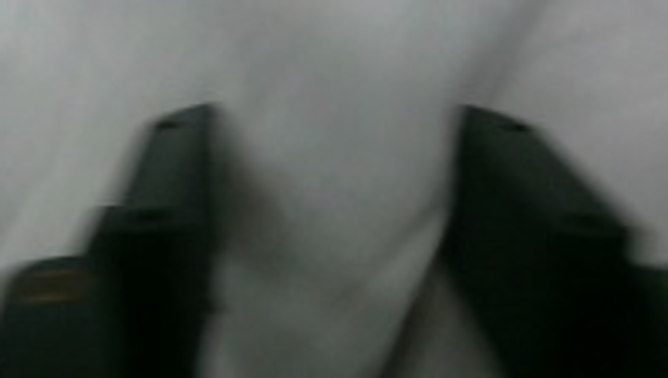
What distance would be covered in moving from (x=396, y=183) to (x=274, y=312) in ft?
0.10

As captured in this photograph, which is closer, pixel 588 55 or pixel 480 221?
pixel 480 221

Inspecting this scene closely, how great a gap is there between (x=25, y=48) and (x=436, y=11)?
8.9 centimetres

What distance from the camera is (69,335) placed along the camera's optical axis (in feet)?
0.21

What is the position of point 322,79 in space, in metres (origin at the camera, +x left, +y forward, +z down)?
(0.003, 0.143, -0.022)

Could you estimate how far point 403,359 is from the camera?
0.400ft

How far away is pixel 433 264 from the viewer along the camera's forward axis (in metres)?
0.12

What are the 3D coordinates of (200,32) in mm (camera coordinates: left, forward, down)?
(29, 153, -34)

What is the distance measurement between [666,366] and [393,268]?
6.0 cm

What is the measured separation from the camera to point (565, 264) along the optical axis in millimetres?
78

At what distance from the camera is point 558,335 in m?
0.08

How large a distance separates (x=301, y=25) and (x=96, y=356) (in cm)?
10.0

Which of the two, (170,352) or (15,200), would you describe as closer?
(170,352)

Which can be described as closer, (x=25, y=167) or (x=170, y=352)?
(x=170, y=352)

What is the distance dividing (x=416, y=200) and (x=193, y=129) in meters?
0.04

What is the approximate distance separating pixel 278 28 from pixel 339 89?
0.81 inches

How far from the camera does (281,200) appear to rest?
136 millimetres

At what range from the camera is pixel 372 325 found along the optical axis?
12.2 cm

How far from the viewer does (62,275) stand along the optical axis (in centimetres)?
7.2

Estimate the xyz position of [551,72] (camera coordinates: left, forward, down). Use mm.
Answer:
(-43, 151, -24)

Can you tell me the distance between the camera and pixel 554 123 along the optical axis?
14.1 cm
